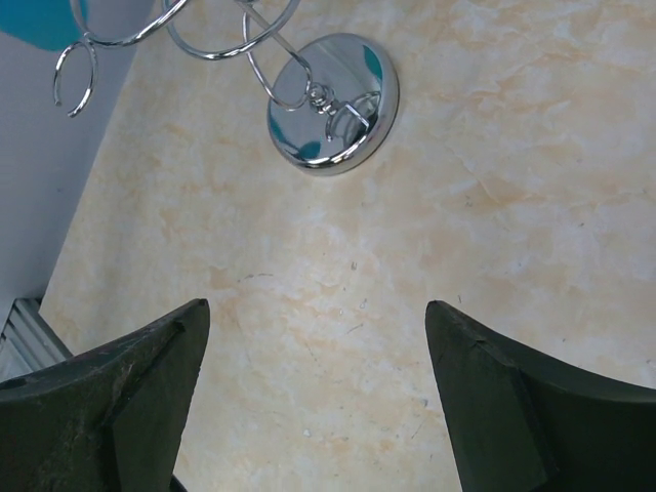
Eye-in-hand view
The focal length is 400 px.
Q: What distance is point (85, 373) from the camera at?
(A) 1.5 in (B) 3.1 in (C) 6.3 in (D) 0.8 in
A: B
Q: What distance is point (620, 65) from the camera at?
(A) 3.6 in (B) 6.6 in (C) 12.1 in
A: C
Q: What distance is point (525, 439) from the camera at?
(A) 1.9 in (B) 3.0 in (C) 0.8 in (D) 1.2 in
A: B
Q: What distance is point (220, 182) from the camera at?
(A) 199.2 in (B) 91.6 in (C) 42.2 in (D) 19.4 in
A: D
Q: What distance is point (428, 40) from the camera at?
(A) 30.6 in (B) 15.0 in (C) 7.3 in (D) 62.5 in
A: B
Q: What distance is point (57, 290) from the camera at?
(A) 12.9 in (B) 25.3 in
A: B
